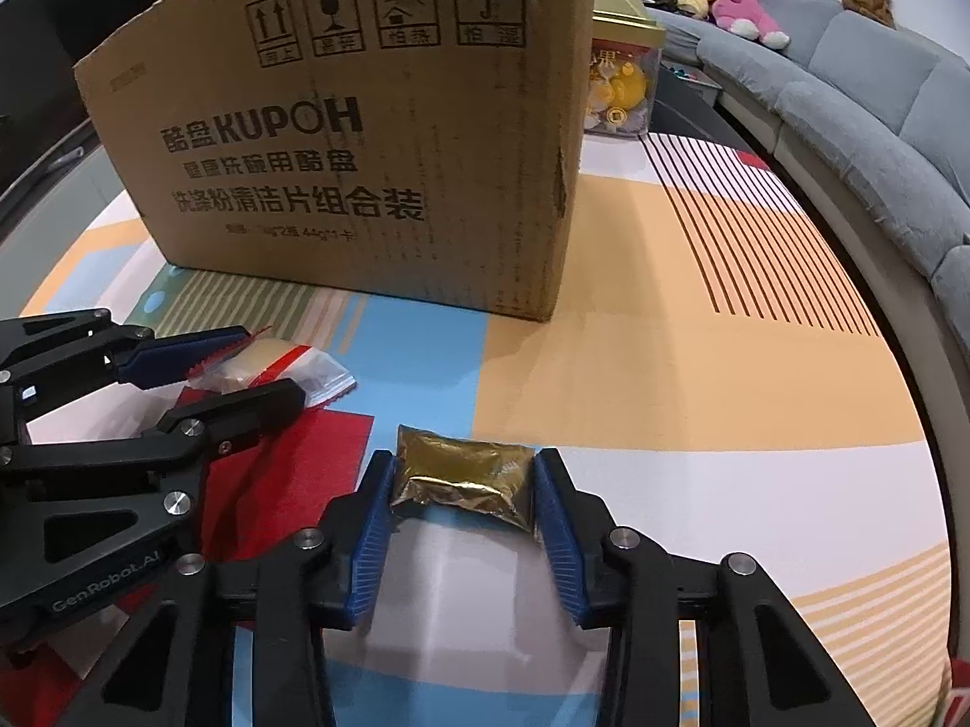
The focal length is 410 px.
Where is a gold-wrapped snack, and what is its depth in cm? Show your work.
Location: (471, 475)
Opposite edges: (460, 508), (471, 440)
Apparent span = √((471 - 460)² + (508 - 440)²) = 69 px
True span ≈ 2.0 cm
Depth = focal length × true span / apparent span = 410 × 2.0 / 69 = 11.9 cm
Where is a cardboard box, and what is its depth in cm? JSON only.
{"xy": [356, 105], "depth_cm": 10.4}
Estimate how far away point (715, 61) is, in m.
1.036
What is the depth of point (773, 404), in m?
0.135
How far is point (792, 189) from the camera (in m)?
0.853
